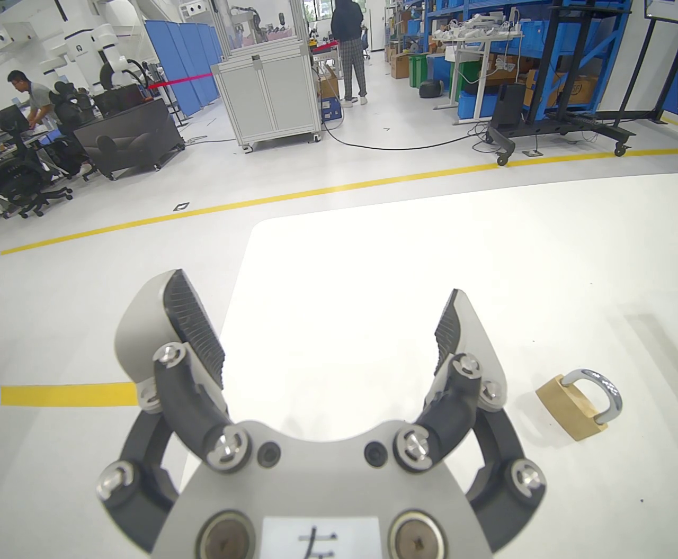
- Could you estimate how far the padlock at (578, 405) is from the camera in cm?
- 17 centimeters
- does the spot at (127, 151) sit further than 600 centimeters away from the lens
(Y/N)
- N
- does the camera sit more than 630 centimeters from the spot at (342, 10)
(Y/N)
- N
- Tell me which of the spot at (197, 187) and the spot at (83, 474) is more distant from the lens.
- the spot at (197, 187)
